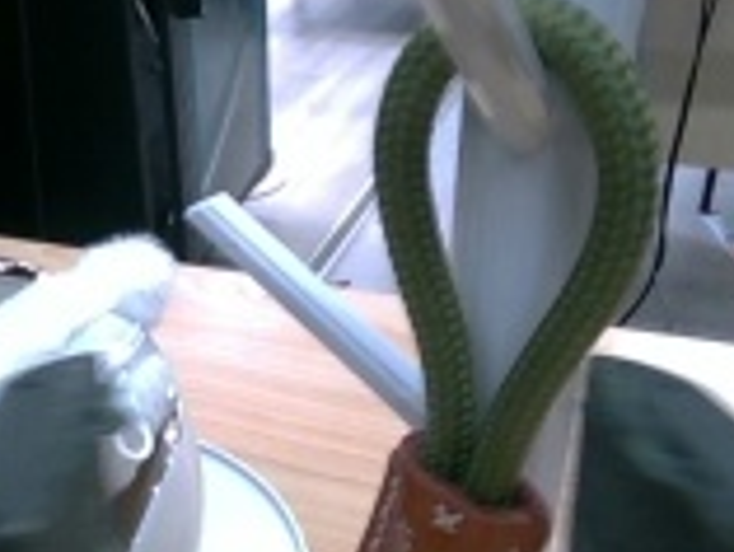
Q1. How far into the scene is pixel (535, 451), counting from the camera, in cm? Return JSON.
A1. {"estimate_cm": 14.2}

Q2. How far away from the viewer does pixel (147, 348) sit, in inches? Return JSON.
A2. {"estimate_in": 8.6}

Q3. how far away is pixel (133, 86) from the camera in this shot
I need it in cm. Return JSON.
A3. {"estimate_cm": 145.2}

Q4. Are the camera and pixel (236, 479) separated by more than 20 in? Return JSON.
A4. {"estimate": false}

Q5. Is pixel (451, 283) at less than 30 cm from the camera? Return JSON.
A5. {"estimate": true}

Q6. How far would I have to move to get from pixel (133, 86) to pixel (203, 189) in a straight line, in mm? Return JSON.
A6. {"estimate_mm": 368}

